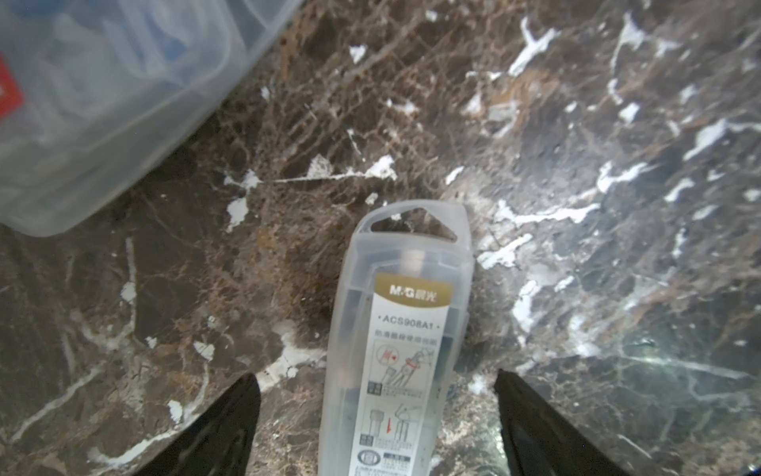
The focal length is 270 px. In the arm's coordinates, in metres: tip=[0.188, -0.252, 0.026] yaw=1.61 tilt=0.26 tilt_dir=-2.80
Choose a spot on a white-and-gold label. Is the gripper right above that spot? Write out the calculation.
White-and-gold label: at (401, 321)
Going straight down, the gripper lands at: (378, 388)
Gap right in the picture ≈ 0.008 m
Gap up in the picture ≈ 0.026 m
Picture right, in the arm's axes = (cos(yaw), sin(yaw)) = (cos(1.61), sin(1.61)) = (-0.039, 0.999)
Picture up, in the arm's axes = (-sin(yaw), cos(yaw)) = (-0.999, -0.039)
Move = gap right × picture right + gap up × picture up = 0.008 × (-0.039, 0.999) + 0.026 × (-0.999, -0.039) = (-0.026, 0.007) m
Goal = tip + move = (0.188, -0.252) + (-0.026, 0.007) = (0.162, -0.245) m
Distance to move = √((-0.026)² + 0.007²) = 0.027 m
Lined up (within 0.02 m)? 0.027 ≥ 0.02, so no
